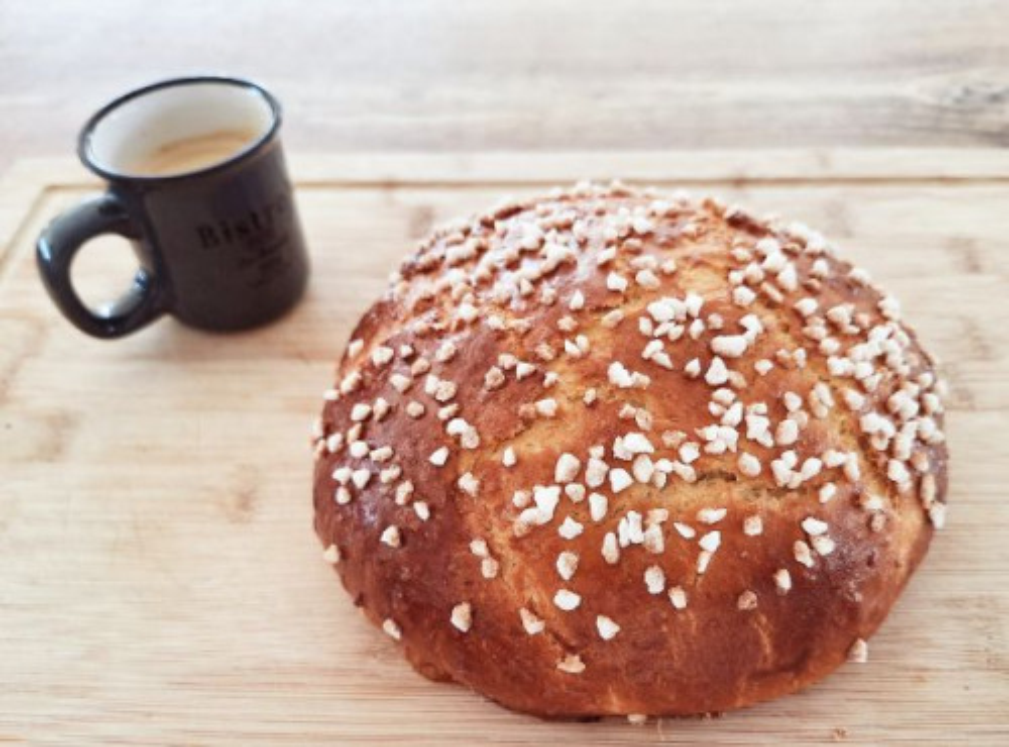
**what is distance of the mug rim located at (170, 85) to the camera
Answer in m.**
0.613 m

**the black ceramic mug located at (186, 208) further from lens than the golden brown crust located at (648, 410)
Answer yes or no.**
yes

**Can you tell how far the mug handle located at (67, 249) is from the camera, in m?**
0.578 m

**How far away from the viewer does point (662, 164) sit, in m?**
0.678 m

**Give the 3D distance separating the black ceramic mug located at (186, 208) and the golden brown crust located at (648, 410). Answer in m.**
0.216 m

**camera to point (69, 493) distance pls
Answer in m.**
0.565 m

